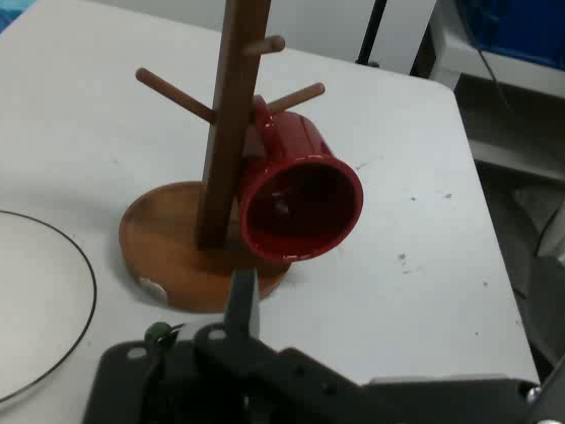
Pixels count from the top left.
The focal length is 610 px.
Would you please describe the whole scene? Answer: A wooden mug rack with a round base stands on a white table, with a shiny red mug hanging from it. A round white item with a dark rim is partly visible at the left edge, and a black gripper reaches in from the bottom. Some blue items can be seen in the upper corners of the background.
Checking: how far is the point at (x=187, y=371) from my camera right now? Answer: 13.2cm
What's the depth of the plate at (x=60, y=261) in this frame? Answer: 46.5cm
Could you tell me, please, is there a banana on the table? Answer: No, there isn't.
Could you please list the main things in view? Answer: Mug, wooden mug rack, white table, black gripper, round white item with dark rim
In the actual world, the plate at (x=60, y=261) is how far from the mug tree at (x=232, y=109)? Answer: 17.5cm
